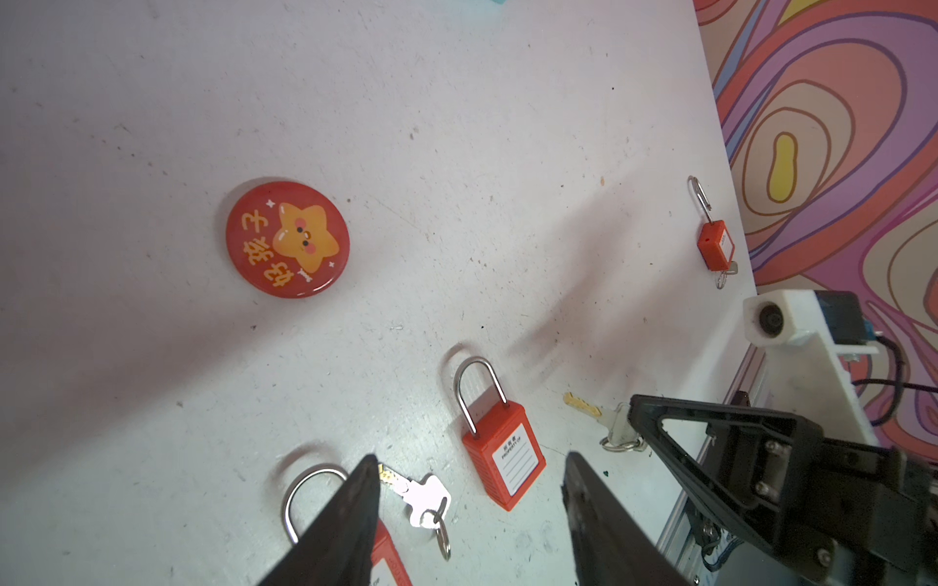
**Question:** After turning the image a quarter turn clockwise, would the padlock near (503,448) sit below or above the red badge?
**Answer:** Below.

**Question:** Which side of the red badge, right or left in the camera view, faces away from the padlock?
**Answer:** Left.

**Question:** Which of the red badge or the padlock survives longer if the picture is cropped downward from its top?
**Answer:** The padlock.

